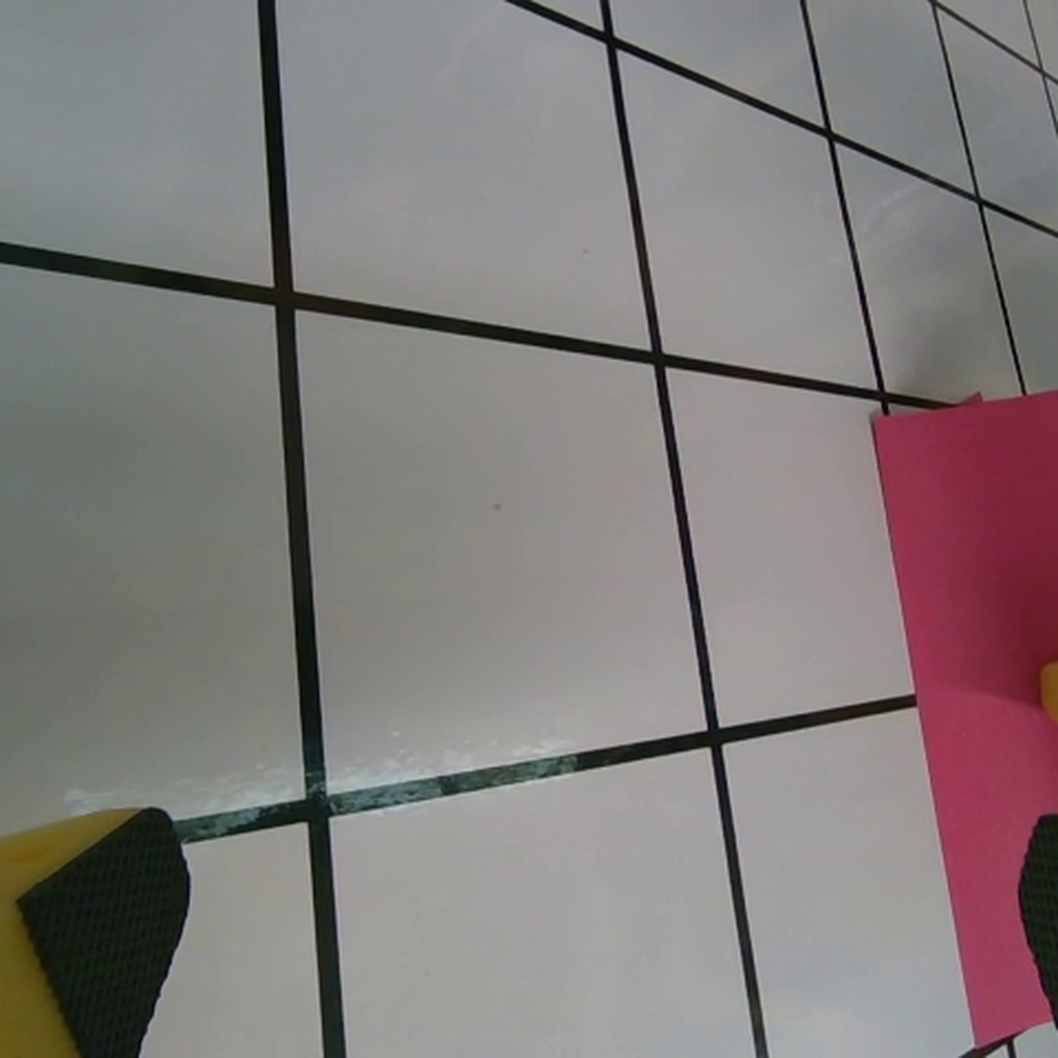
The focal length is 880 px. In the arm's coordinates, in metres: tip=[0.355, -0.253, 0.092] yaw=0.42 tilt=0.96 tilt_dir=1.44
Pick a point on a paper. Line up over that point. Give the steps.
Paper: pixel (1028, 505)
Going straight down, the gripper lands at: (325, 836)
Offset right in the picture ≈ 0.192 m
Offset up in the picture ≈ 0.094 m
Picture right, in the arm's axes = (cos(yaw), sin(yaw)) = (cos(0.42), sin(0.42)) = (0.913, 0.408)
Picture up, in the arm's axes = (-sin(yaw), cos(yaw)) = (-0.408, 0.913)
Move = offset right × picture right + offset up × picture up = 0.192 × (0.913, 0.408) + 0.094 × (-0.408, 0.913) = (0.137, 0.164) m
Goal = tip + move = (0.355, -0.253) + (0.137, 0.164) = (0.492, -0.089) m
Distance to move = √(0.137² + 0.164²) = 0.214 m
Already lined up (within 0.02 m)? 0.214 ≥ 0.02, so no
